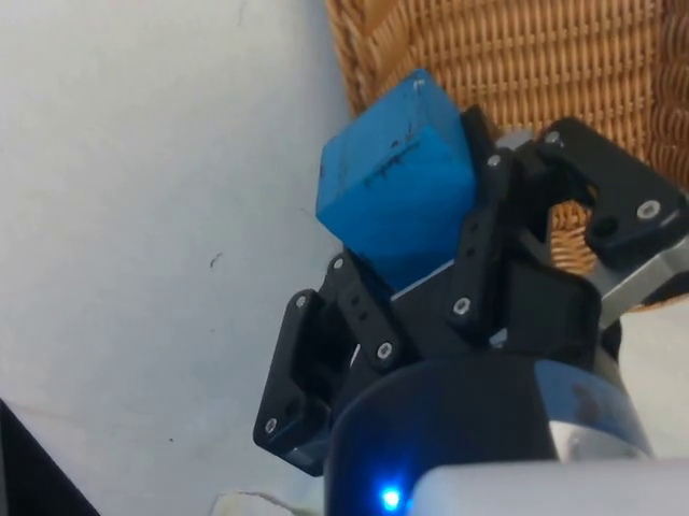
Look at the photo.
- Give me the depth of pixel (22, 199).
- 43.4 cm
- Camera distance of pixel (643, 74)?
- 36.0 cm
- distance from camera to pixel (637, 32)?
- 34.4 cm
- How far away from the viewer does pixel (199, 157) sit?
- 40.9 cm
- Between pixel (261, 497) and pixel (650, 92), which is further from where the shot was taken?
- pixel (261, 497)
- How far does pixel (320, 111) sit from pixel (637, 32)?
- 17.5 cm
